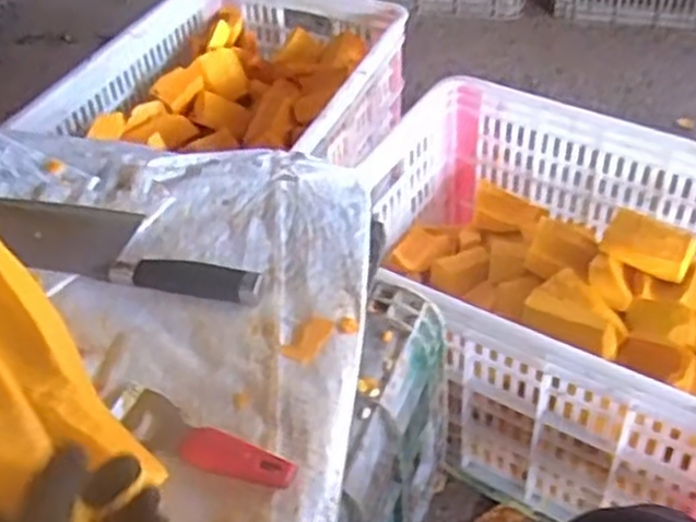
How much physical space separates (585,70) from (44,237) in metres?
1.22

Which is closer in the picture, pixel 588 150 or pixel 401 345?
pixel 401 345

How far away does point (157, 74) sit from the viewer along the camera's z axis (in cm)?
128.1

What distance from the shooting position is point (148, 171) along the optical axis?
2.712 feet

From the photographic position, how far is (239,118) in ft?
4.04

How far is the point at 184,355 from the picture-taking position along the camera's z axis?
66.2cm

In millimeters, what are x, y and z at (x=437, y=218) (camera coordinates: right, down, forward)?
(131, -61, 1189)

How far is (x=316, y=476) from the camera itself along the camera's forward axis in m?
0.59

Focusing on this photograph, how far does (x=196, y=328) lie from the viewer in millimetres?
680

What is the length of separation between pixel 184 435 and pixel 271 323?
0.401 ft

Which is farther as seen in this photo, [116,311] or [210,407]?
[116,311]

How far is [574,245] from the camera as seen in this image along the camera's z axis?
1009mm

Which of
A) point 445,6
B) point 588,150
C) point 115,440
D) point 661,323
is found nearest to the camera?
point 115,440

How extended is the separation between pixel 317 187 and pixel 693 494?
0.47m

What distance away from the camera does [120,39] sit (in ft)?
3.98

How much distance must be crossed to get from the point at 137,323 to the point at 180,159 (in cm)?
22.3

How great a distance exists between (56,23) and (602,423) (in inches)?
62.86

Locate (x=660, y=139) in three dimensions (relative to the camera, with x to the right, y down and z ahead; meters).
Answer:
(0.374, -0.145, 0.965)

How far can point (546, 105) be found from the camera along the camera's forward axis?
1.03 metres

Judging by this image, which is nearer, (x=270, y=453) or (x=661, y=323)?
(x=270, y=453)

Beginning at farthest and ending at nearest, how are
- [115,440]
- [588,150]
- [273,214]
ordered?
[588,150] → [273,214] → [115,440]

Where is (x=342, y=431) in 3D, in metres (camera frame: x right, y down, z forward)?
(-0.004, 0.130, 0.620)

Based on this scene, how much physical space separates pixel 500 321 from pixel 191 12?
0.82m
